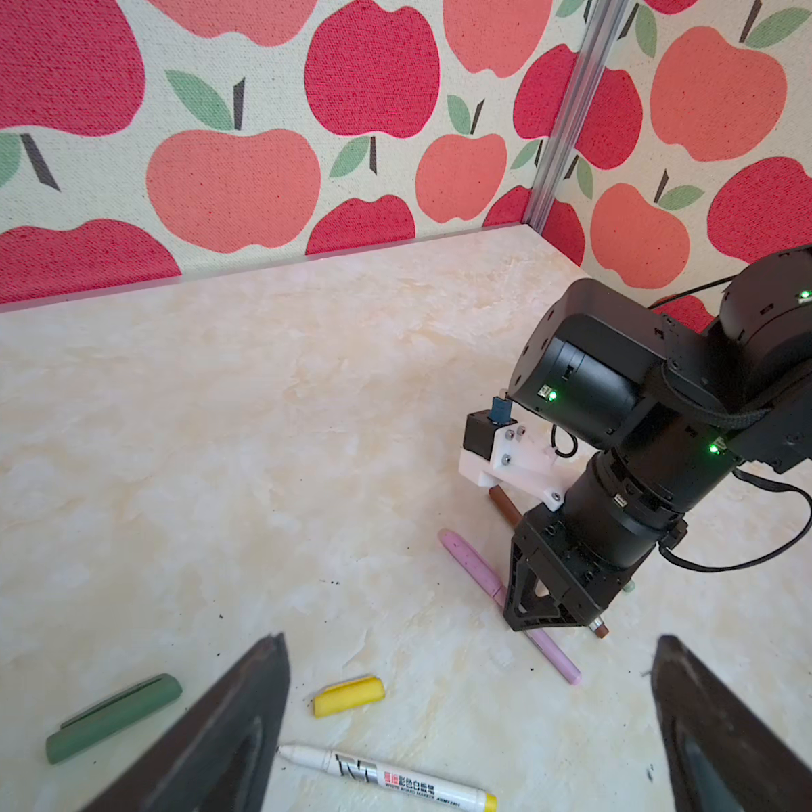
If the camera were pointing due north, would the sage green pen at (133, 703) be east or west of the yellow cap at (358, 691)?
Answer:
West.
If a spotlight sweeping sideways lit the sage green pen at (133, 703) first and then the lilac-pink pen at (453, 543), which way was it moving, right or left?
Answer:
Right.
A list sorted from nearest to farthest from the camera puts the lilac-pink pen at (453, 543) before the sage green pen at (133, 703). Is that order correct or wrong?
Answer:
Wrong.
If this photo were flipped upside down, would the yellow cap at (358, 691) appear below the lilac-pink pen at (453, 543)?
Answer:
No.
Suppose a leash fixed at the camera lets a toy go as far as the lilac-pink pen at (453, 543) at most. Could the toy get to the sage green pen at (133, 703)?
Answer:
Yes.
